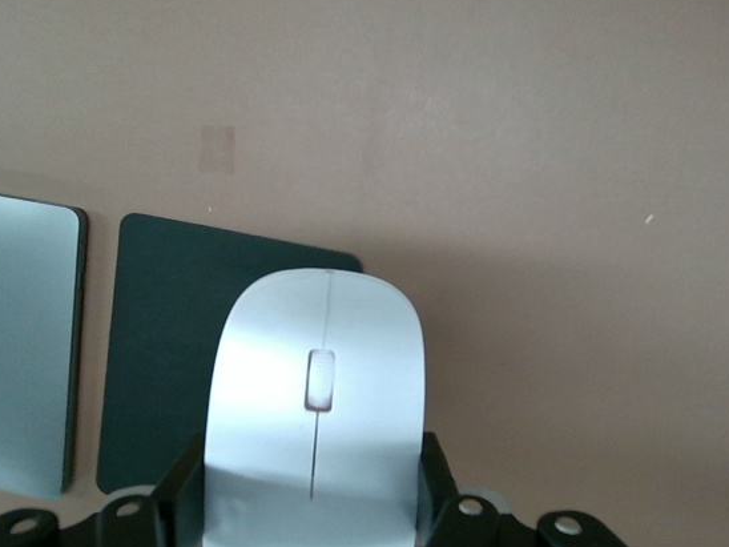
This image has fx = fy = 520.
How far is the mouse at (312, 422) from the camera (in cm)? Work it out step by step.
True span ≈ 5.7 cm
Endpoints: (207, 420), (421, 426)
Apparent span = √((421 − 207)² + (426 − 420)²) = 214 px
Depth = focal length × true span / apparent span = 520 × 5.7 / 214 = 13.9 cm
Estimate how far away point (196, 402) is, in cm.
35.2
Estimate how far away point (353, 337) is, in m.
0.138
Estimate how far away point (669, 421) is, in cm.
32.0
